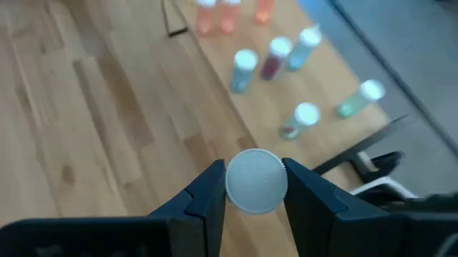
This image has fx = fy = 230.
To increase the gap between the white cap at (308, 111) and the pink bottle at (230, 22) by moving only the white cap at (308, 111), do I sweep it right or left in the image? Right
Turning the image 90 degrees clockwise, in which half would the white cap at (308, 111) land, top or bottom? Bottom
